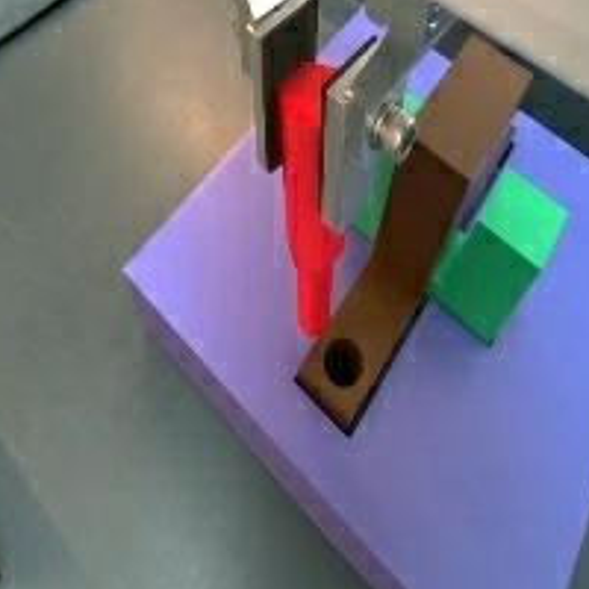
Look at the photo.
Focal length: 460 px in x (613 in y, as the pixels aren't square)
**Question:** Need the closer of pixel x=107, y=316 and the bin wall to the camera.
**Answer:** bin wall not visible

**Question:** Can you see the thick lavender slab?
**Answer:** yes

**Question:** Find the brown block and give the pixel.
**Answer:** x=428, y=198

